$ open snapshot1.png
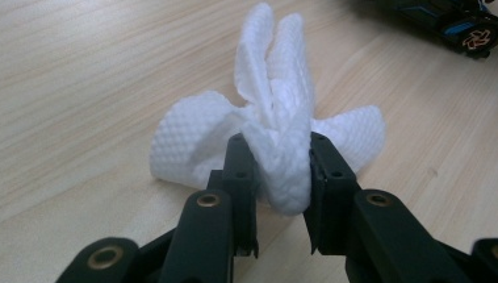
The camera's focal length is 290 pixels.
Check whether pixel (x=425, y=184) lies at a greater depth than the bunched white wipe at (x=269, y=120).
Yep.
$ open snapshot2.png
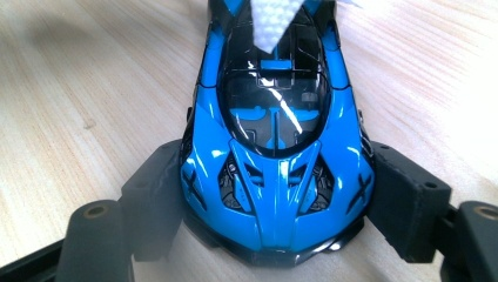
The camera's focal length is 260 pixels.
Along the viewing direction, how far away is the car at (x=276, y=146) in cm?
The car at (x=276, y=146) lies at roughly 8.8 cm from the camera.
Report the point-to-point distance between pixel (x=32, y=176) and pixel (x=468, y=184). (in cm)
Straight-line distance, pixel (x=32, y=176) to pixel (x=468, y=184): 18.5 cm.
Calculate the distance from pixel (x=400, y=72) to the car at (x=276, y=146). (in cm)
The distance from pixel (x=400, y=72) to the car at (x=276, y=146) is 9.8 cm.
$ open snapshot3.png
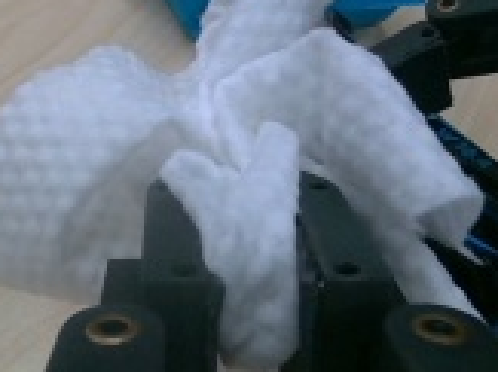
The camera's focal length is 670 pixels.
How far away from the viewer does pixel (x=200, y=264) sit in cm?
The depth of pixel (x=200, y=264) is 8.2 cm.
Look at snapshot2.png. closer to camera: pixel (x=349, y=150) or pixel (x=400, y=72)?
Comparing pixel (x=349, y=150) and pixel (x=400, y=72), the smaller distance from the camera belongs to pixel (x=349, y=150).
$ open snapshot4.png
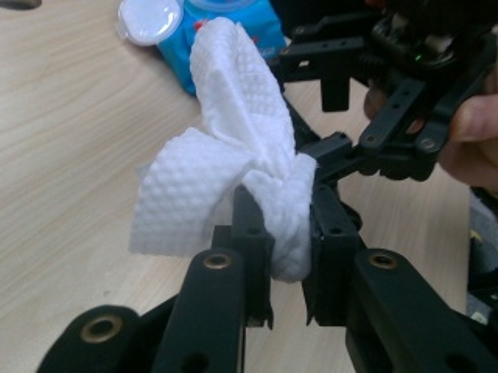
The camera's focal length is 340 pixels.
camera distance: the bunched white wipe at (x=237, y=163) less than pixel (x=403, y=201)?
Yep.
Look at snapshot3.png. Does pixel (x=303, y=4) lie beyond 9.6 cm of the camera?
Yep.
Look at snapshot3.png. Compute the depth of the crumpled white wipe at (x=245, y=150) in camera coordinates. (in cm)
Measured from the camera, the crumpled white wipe at (x=245, y=150) is 10.5 cm away.
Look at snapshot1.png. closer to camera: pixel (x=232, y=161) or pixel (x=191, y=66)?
Measured from the camera, the closer of pixel (x=232, y=161) and pixel (x=191, y=66) is pixel (x=232, y=161).
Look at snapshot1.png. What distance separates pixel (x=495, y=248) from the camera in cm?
The image puts pixel (x=495, y=248) at a depth of 5.8 cm.
